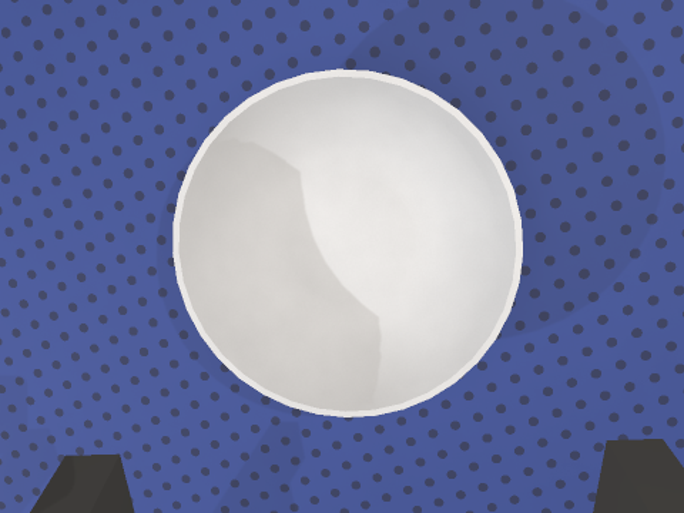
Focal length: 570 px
**How far is point (679,137) from me, looking through this camera? In inches, please. Just the number.**
10.6

**Can you estimate how far the bowl at (348,242) is from point (640,245)? In inches, please. Just the number.**
5.7

**Can you tell me whether point (264,104) or the bowl at (348,242) is closer to the camera?**
point (264,104)

**Work out how far point (270,60) is from point (542,492). In inches, please. Just the number.**
10.5

